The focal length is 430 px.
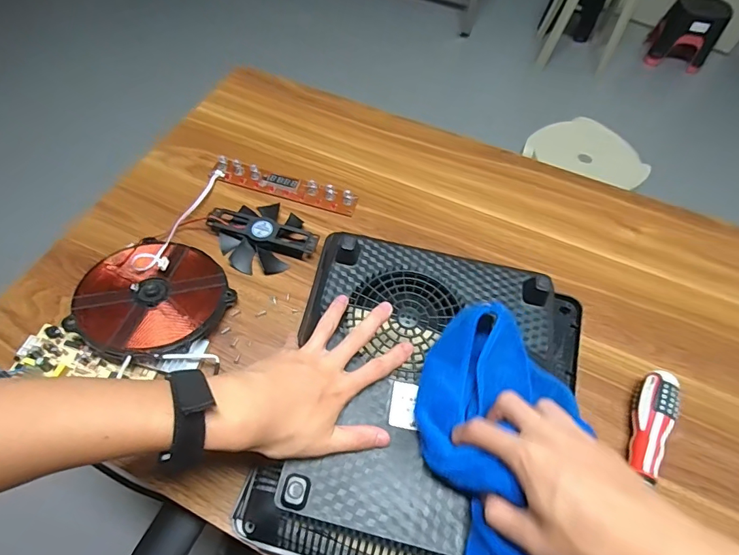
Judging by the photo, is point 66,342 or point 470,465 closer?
point 470,465

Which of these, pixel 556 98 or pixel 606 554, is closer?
pixel 606 554

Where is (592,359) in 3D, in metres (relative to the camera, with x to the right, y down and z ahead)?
(0.240, 0.091, 0.494)

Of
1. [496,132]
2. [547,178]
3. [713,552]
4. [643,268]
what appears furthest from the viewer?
[496,132]

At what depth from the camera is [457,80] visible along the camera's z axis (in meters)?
2.428

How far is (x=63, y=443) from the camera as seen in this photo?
232mm

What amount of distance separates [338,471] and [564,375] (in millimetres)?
266

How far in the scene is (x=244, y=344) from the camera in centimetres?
46.3

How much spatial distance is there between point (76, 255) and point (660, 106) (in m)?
2.657

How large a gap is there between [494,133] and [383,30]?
83.0 cm

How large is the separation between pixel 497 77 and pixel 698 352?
222.9 centimetres

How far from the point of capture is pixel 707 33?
2.190 metres

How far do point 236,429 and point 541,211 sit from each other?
491mm

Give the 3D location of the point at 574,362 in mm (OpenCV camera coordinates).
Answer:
(215, 92, 480)

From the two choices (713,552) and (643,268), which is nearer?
(713,552)

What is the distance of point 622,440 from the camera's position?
442 millimetres

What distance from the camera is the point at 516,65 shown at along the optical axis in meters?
2.364

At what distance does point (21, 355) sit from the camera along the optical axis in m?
0.418

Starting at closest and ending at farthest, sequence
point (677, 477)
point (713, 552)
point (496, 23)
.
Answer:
1. point (713, 552)
2. point (677, 477)
3. point (496, 23)

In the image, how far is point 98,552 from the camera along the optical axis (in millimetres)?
389

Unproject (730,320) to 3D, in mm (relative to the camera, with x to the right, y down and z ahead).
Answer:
(426, 53, 554)

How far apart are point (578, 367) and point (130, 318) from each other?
479mm

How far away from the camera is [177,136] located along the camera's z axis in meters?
0.607
